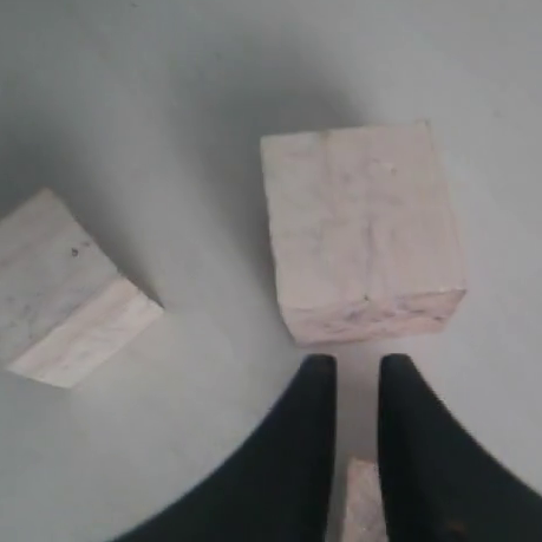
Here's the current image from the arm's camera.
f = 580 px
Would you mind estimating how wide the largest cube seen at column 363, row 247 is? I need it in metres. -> 0.075 metres.
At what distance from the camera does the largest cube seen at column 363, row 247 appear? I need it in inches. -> 9.1 inches.
